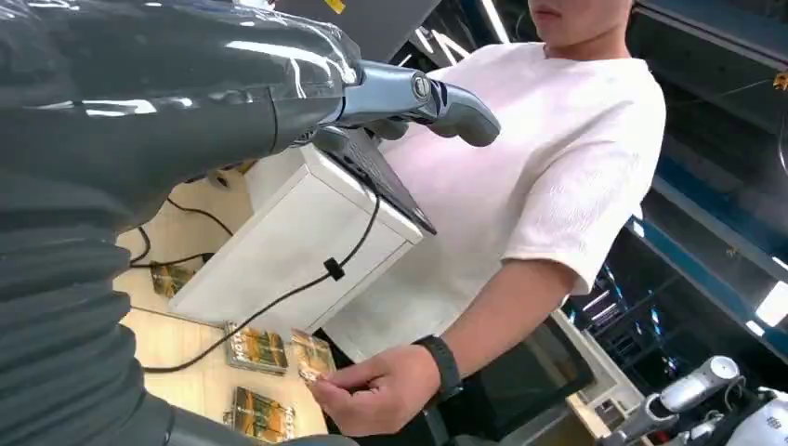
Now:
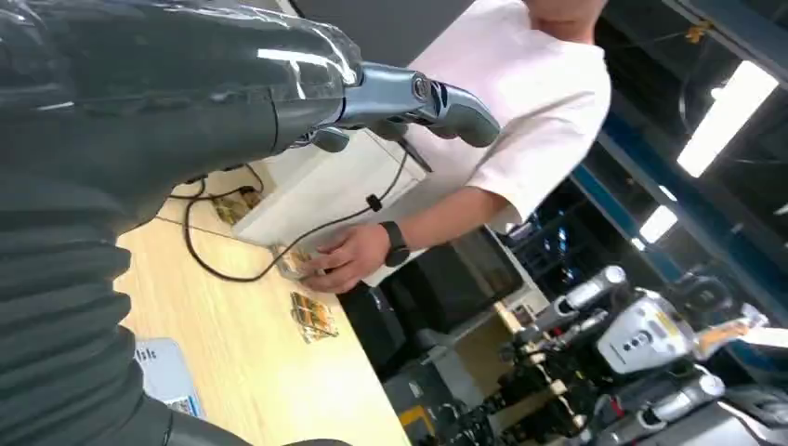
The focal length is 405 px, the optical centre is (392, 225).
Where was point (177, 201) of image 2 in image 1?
hidden
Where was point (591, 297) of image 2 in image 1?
[694, 397]
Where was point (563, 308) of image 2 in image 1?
[657, 409]
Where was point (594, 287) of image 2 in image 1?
[696, 384]
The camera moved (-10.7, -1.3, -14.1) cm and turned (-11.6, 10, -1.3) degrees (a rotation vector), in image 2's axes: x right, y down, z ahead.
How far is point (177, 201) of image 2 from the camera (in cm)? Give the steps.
Same point in image 1: hidden, so can't triangulate
Depth by eye: about 47.7 cm
